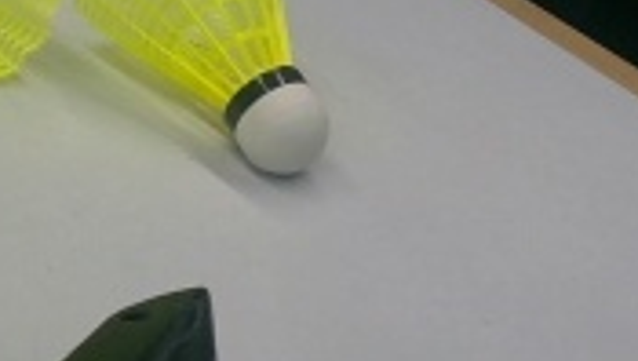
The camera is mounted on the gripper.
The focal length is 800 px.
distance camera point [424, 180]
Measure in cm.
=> About 26.0 cm.
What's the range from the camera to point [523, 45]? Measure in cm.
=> About 38.5 cm.
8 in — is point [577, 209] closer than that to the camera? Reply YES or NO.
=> NO
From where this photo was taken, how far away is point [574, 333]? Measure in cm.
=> 21.7 cm or so.
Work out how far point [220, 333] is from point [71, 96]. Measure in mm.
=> It comes to 96 mm.
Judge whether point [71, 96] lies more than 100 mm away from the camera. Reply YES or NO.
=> YES
